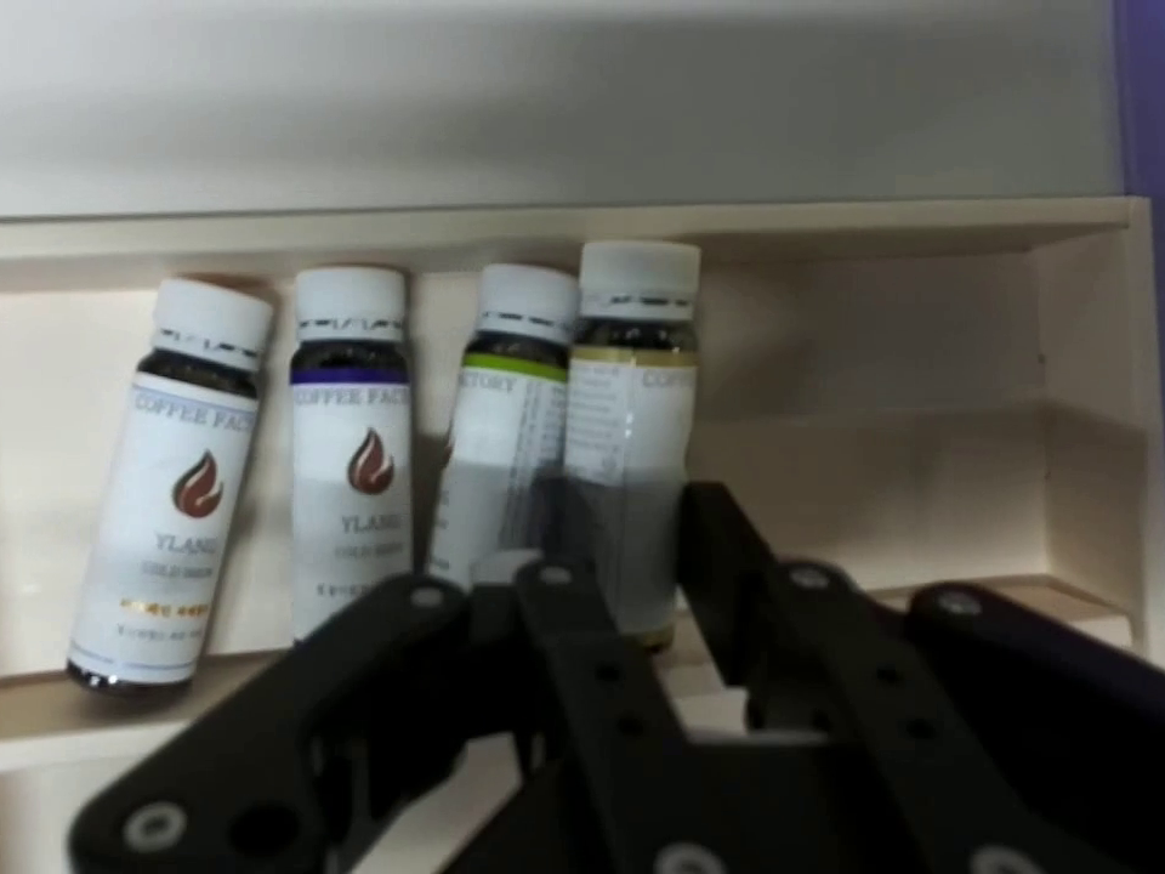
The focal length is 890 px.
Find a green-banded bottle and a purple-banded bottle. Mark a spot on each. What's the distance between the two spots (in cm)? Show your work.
Green-banded bottle: at (499, 414), depth ~ 17.0 cm
Purple-banded bottle: at (350, 461), depth ~ 17.2 cm
Offset across the image ~ 3.0 cm
Depth offset = 17.2 - 17.0 = 0.2 cm
Straight-line distance = sqrt(offset across the image**2 + depth offset**2) = sqrt(3.0**2 + 0.2**2) = 3.0 cm
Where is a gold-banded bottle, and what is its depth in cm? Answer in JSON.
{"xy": [637, 414], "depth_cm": 15.8}
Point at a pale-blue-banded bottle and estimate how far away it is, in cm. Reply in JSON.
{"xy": [165, 523], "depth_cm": 16.7}
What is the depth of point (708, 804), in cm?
7.6
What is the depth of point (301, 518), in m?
0.175
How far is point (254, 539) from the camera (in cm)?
18.7
